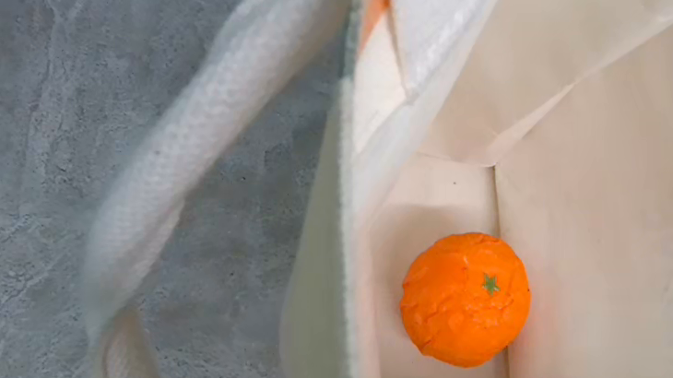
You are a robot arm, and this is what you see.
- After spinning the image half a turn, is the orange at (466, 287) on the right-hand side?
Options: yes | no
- no
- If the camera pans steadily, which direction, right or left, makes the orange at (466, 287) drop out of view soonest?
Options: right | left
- left
